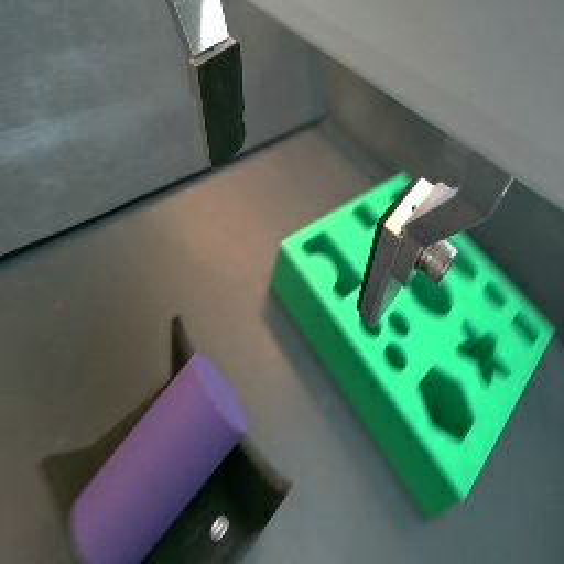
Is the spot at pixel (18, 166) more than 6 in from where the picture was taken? Yes.
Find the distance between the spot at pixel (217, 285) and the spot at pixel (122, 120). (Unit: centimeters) 17.6 cm.
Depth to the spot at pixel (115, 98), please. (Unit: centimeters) 37.7 cm.
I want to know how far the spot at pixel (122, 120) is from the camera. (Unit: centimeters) 38.1 cm.
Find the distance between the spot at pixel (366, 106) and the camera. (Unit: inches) 21.8 in.
